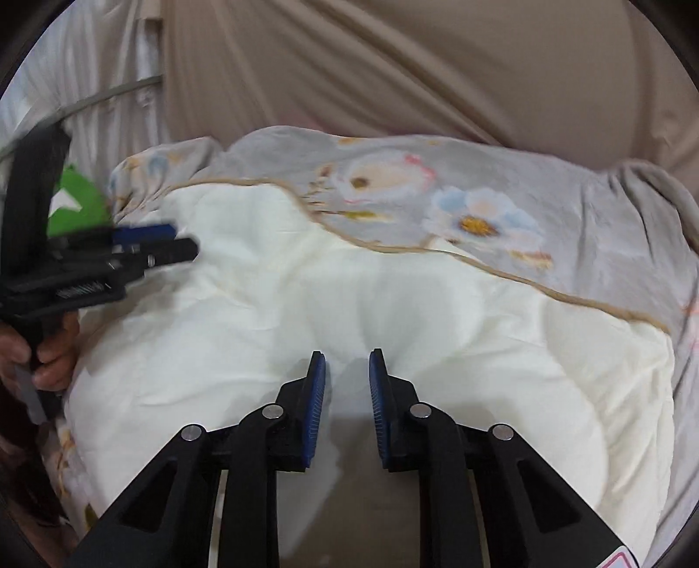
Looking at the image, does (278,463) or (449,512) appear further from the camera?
(278,463)

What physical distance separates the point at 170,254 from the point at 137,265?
0.03 m

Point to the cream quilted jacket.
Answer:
(350, 297)

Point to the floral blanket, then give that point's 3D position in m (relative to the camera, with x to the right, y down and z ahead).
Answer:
(481, 175), at (0.218, -0.198, 0.385)

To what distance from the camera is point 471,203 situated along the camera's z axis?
35.5 cm

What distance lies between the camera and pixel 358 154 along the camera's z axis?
0.51 meters

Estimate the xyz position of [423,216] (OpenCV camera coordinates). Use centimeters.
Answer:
(9.9, -10.6, 35.3)

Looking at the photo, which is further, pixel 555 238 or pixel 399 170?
pixel 399 170

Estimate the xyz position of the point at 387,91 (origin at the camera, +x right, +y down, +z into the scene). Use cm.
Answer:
(8.1, -44.5, 47.2)

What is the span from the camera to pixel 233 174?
22.45 inches

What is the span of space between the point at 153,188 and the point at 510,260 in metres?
0.87

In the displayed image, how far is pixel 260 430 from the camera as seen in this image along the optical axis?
68 millimetres

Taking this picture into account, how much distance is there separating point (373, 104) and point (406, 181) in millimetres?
274

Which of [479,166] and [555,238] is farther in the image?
[479,166]

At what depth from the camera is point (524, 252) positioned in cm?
27.6

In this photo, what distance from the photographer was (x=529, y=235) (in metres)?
0.30

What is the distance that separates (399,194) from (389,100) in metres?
0.29

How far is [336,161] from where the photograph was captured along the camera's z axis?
0.52 meters

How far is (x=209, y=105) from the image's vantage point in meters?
0.63
